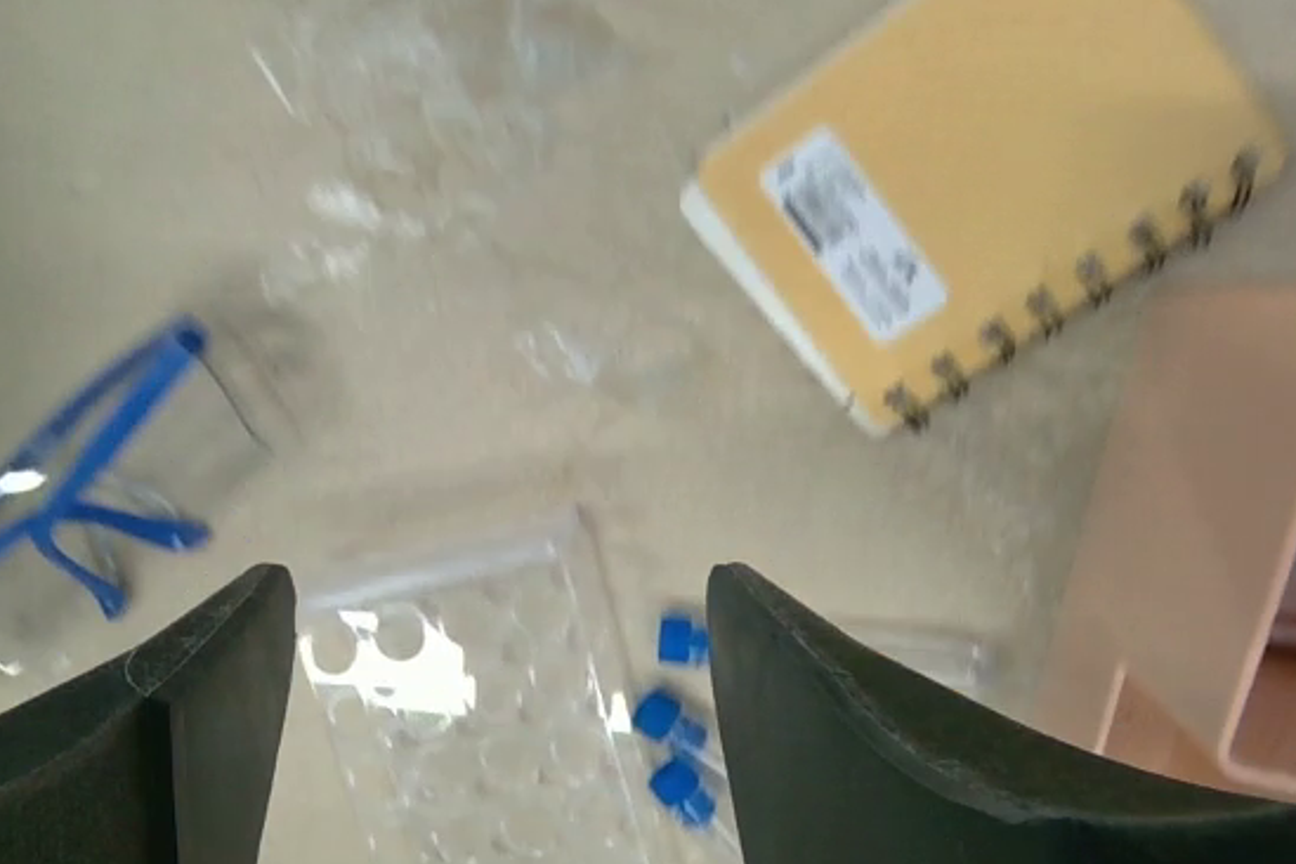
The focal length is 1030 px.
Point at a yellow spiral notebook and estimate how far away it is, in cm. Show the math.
Pixel: (1030, 138)
Edge pixels: (872, 26), (1096, 303)
Apparent size = √((1096 - 872)² + (303 - 26)²) = 356 px
Physical size ≈ 8.2 cm
Depth = focal length · physical size / apparent size = 1030 · 8.2 / 356 = 23.7 cm
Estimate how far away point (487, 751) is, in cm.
29.9
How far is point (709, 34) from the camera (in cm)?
25.1
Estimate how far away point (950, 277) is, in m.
0.238
